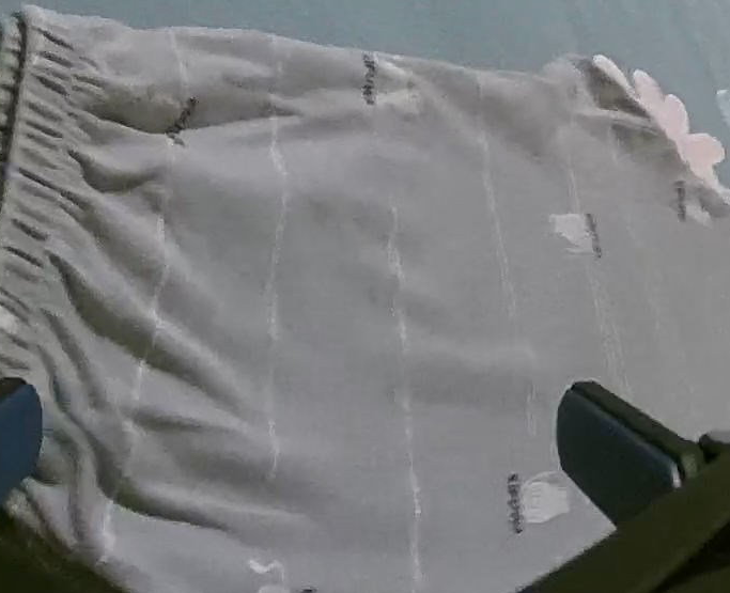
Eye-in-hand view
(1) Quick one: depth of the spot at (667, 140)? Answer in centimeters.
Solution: Its depth is about 35.8 cm.
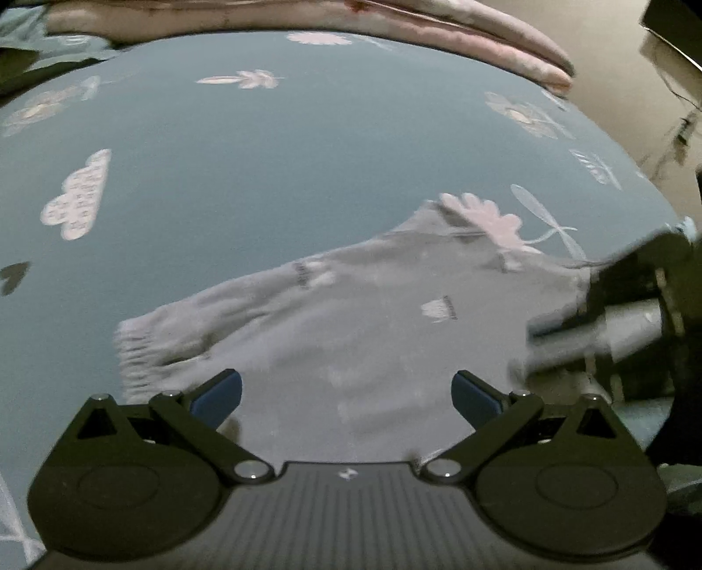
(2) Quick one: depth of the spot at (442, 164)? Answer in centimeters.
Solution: Its depth is about 34.9 cm.
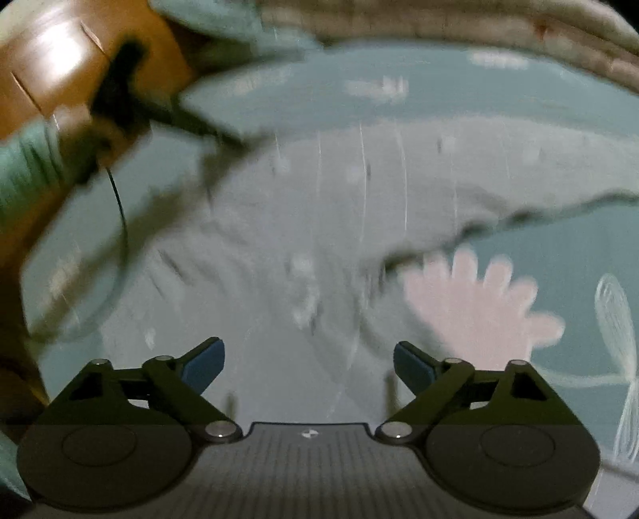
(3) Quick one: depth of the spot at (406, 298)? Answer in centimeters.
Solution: Its depth is about 19.2 cm.
